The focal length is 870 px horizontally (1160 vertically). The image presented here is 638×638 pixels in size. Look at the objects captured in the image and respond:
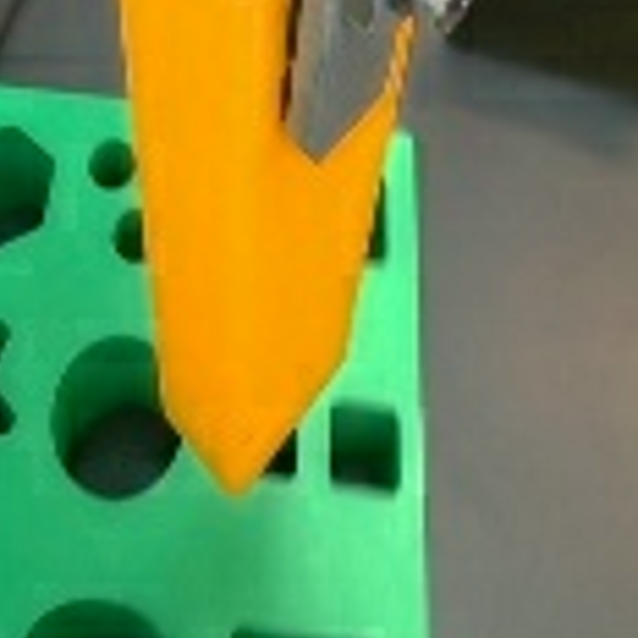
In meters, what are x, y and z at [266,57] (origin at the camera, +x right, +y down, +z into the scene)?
(-0.008, -0.030, 0.130)

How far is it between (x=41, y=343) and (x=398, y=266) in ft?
0.499

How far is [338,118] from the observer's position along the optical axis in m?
0.141

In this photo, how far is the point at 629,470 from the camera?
412 mm

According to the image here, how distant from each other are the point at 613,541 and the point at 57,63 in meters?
0.329

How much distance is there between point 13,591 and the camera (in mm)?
307

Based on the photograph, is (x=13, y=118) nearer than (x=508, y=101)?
Yes

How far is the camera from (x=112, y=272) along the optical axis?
0.360 meters

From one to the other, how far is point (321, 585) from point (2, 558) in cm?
11.6

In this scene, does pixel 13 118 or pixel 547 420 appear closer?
pixel 13 118

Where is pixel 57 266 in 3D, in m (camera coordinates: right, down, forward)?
(-0.111, -0.016, 0.357)

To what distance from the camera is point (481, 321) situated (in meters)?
0.431

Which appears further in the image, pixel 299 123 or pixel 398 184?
pixel 398 184

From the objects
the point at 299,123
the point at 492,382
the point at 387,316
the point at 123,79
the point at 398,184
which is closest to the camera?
the point at 299,123

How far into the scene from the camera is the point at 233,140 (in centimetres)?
14.1

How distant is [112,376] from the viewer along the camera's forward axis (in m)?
0.369

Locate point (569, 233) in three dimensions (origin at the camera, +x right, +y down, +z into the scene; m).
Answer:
(0.125, -0.034, 0.457)

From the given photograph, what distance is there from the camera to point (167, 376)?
0.760 ft

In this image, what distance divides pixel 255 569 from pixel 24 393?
0.104 metres

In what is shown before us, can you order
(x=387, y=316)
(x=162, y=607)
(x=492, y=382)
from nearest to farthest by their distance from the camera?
(x=162, y=607) → (x=387, y=316) → (x=492, y=382)

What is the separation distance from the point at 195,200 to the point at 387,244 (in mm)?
224

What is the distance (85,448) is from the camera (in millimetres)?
379

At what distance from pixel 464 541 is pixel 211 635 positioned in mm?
127
